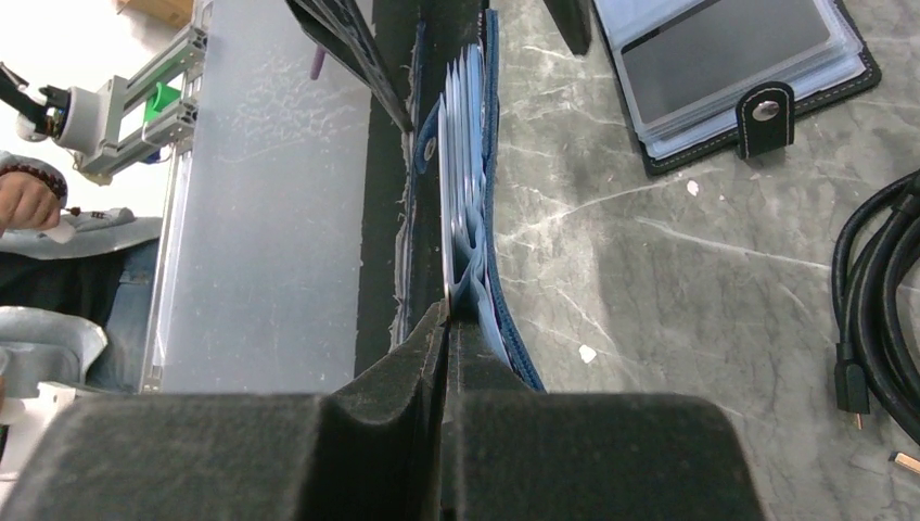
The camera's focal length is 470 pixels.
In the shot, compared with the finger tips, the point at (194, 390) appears lower.
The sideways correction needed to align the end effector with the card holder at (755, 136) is 5.3 inches right.
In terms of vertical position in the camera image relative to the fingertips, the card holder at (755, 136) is further up.
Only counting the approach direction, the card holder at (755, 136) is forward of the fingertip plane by 3.8 inches.
